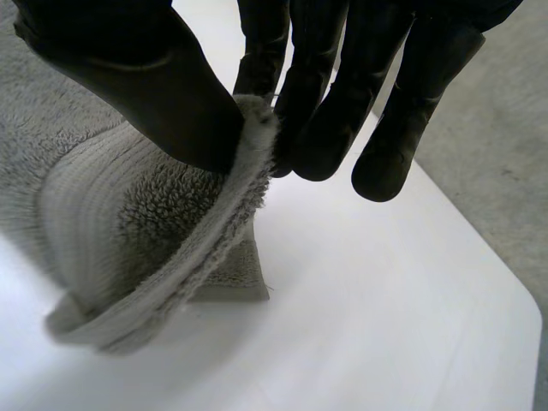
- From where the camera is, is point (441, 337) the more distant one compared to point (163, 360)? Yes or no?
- Yes
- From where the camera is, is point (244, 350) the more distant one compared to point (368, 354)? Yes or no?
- No
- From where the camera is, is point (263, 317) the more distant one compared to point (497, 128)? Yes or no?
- No
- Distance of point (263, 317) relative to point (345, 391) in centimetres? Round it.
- 10 centimetres
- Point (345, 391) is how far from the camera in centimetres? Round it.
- 30 centimetres
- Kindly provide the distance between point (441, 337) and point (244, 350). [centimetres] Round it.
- 28 centimetres
